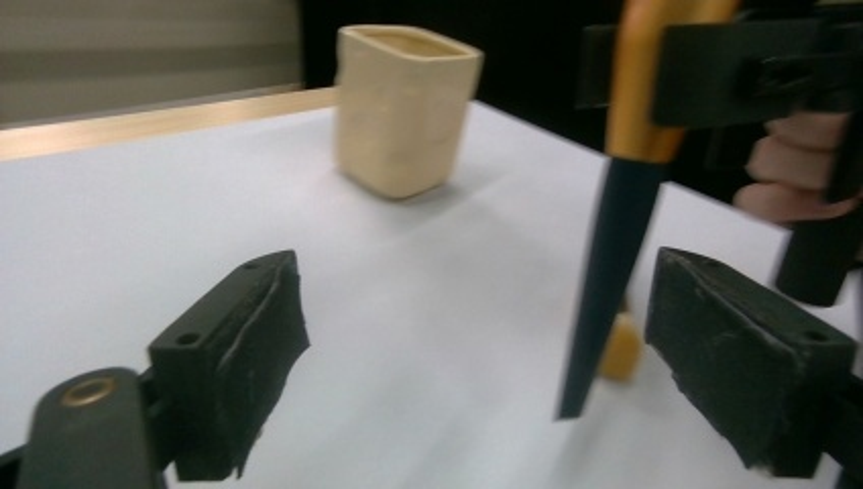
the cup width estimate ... 9 cm
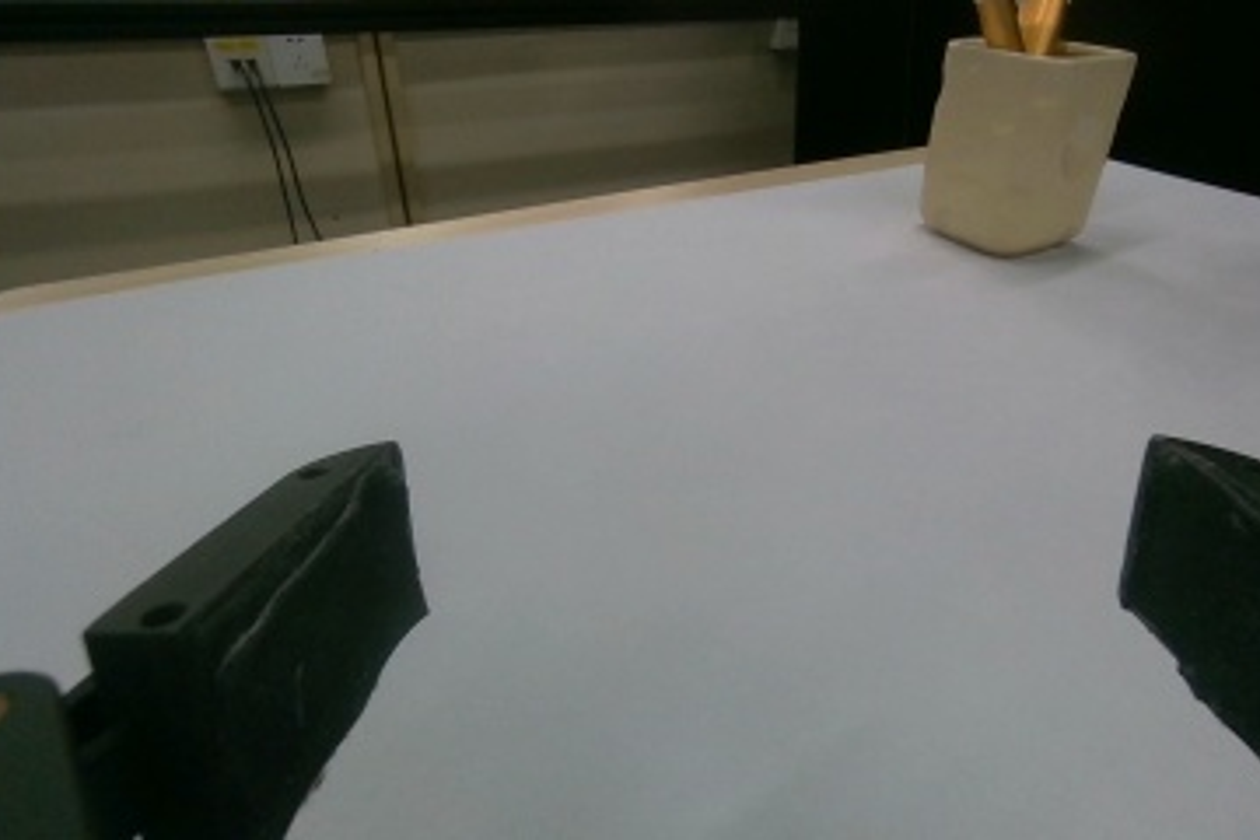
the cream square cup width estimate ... 10 cm
